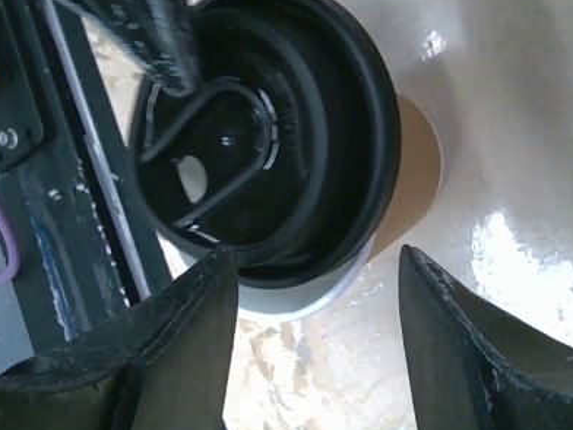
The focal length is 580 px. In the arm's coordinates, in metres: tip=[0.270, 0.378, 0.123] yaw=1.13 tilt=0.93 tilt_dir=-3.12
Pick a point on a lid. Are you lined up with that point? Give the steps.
Lid: pixel (282, 122)
Where the gripper would land, going straight down: (321, 257)
Gap right in the picture ≈ -0.005 m
Gap up in the picture ≈ 0.035 m
Picture right, in the arm's axes = (cos(yaw), sin(yaw)) = (cos(1.13), sin(1.13)) = (0.427, 0.904)
Picture up, in the arm's axes = (-sin(yaw), cos(yaw)) = (-0.904, 0.427)
Move = gap right × picture right + gap up × picture up = -0.005 × (0.427, 0.904) + 0.035 × (-0.904, 0.427) = (-0.034, 0.010) m
Target = tip + move = (0.270, 0.378) + (-0.034, 0.010) = (0.236, 0.388) m
Distance to move = √((-0.034)² + 0.010²) = 0.035 m
Lined up (within 0.02 m)? 0.035 ≥ 0.02, so no
